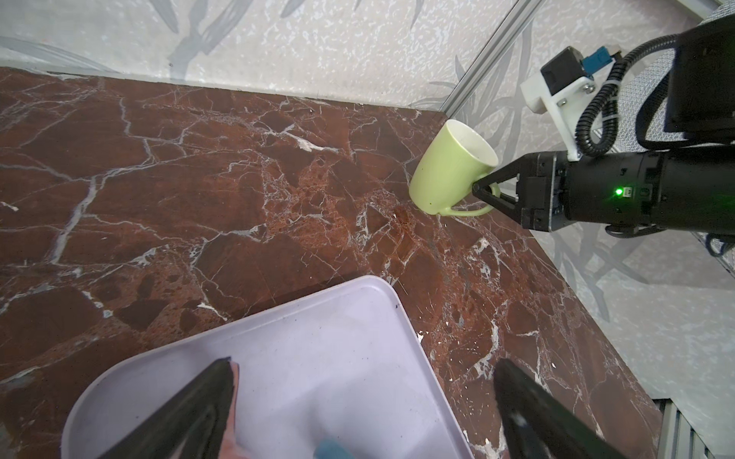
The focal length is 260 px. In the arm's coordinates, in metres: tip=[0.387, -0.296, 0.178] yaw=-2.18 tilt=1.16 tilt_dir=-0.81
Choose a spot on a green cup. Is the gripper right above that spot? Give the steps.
Green cup: at (460, 158)
Where the gripper would land: (278, 412)
Gap right in the picture ≈ 0.140 m
Gap up in the picture ≈ 0.227 m
Picture right, in the arm's axes = (cos(yaw), sin(yaw)) = (cos(-2.18), sin(-2.18)) = (-0.572, -0.820)
Picture up, in the arm's axes = (-sin(yaw), cos(yaw)) = (0.820, -0.572)
Move = gap right × picture right + gap up × picture up = 0.140 × (-0.572, -0.820) + 0.227 × (0.820, -0.572) = (0.106, -0.245) m
Target = tip + move = (0.387, -0.296) + (0.106, -0.245) = (0.493, -0.541) m
Length of the move = √(0.106² + (-0.245)²) = 0.267 m
Lined up (within 0.02 m)? 0.267 ≥ 0.02, so no
